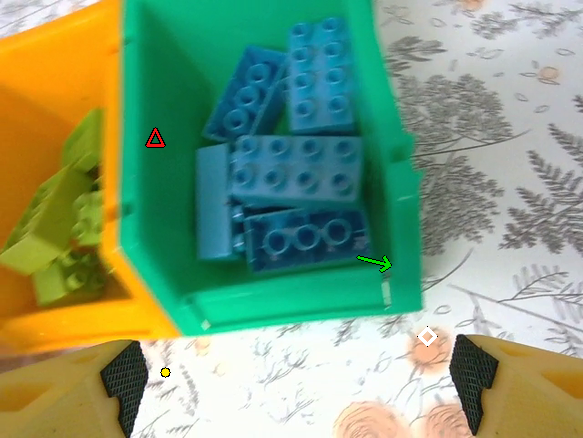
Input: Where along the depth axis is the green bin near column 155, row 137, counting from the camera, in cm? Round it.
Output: 17cm
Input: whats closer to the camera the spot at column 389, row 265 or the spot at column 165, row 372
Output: the spot at column 389, row 265
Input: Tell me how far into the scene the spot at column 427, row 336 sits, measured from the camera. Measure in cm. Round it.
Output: 18cm
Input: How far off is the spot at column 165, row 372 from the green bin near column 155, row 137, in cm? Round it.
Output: 14cm
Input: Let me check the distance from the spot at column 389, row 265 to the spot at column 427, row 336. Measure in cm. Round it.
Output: 6cm
